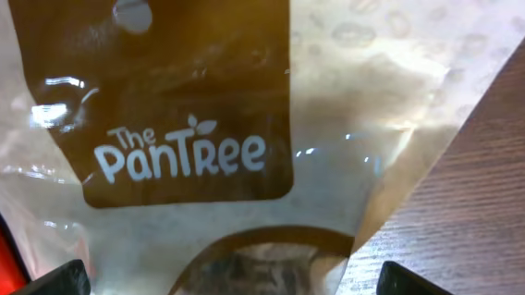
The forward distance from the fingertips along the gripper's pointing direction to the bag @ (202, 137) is 0.008 metres.
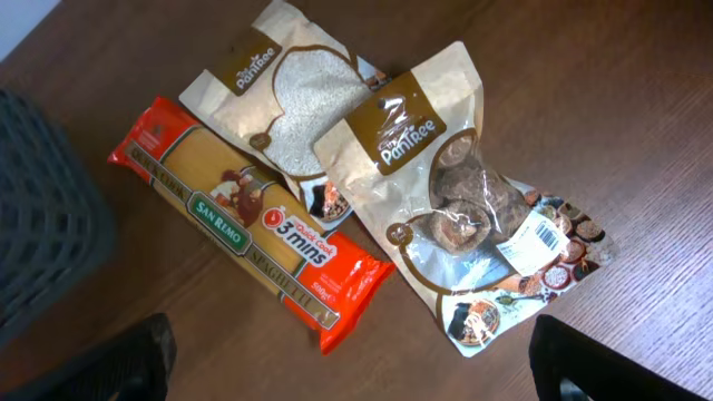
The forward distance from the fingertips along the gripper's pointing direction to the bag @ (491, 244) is 0.192 metres.
